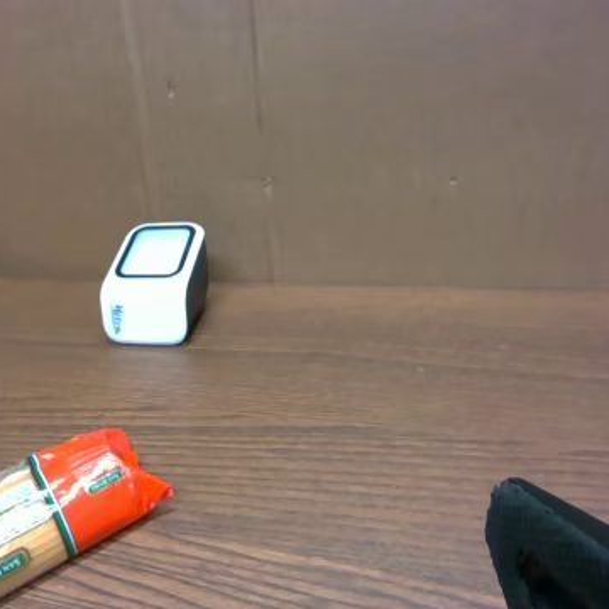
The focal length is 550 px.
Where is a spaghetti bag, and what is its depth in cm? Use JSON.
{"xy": [61, 499], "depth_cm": 31.5}
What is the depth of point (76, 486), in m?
0.323
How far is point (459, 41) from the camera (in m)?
0.497
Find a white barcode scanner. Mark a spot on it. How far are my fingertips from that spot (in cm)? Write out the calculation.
Where the fingertips would meet: at (227, 503), depth ≈ 9.5 cm
White barcode scanner: at (156, 278), depth ≈ 53.8 cm
Forward = object depth - fingertip depth = 53.8 - 9.5 = 44.3 cm
Right of the fingertips ≈ -7.0 cm
Down from the fingertips ≈ -5.8 cm
Straight-line distance = √(forward² + right² + down²) = √(44.3² + (-7.0)² + (-5.8)²) = 45.2 cm
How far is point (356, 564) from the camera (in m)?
0.297
